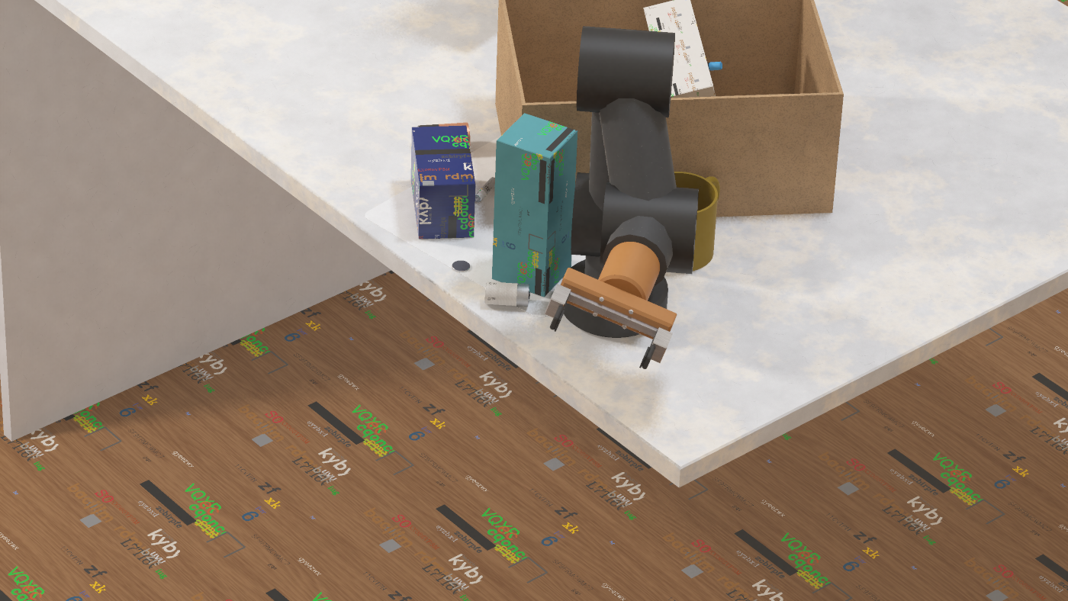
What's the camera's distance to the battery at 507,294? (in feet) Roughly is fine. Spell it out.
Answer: Fifteen feet.
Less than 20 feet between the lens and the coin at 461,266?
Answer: Yes.
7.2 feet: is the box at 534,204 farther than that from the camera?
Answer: Yes.
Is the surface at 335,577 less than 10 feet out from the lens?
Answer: No.
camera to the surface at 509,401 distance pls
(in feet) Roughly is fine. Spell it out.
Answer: Nineteen feet.
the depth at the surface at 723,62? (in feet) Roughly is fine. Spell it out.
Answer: Sixteen feet.
